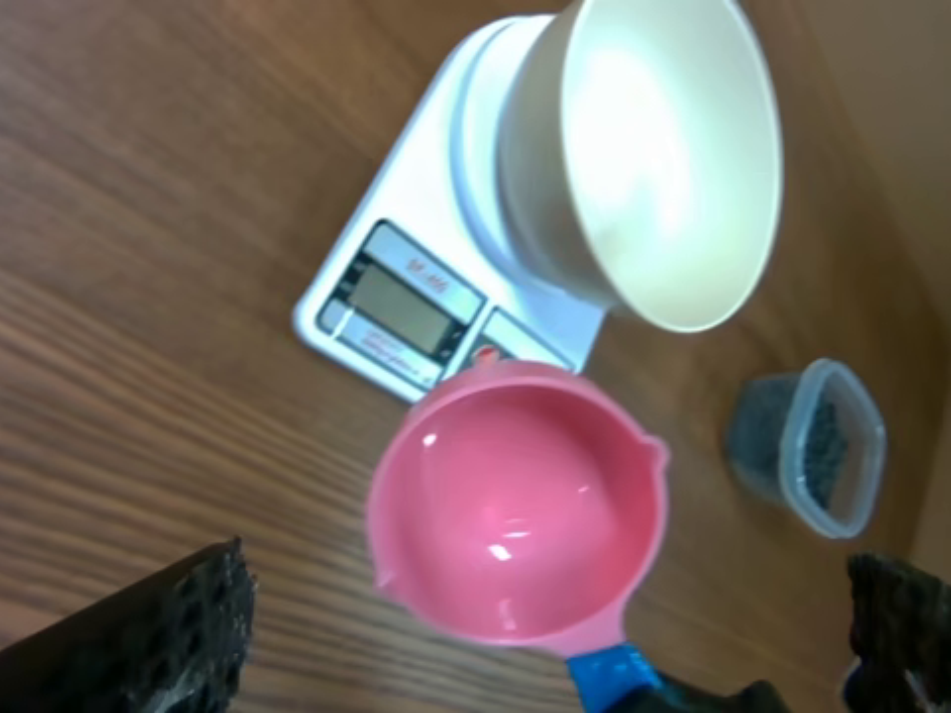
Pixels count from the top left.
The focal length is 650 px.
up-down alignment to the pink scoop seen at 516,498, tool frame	down by 1.7 in
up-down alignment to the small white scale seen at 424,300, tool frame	down by 1.4 in
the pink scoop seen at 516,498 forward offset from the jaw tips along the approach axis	3.0 in
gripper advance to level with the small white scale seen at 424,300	8.2 in
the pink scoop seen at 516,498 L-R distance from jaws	left by 0.5 in
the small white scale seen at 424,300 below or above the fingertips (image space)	above
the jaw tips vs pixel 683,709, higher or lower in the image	higher
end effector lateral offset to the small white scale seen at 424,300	left by 2.5 in
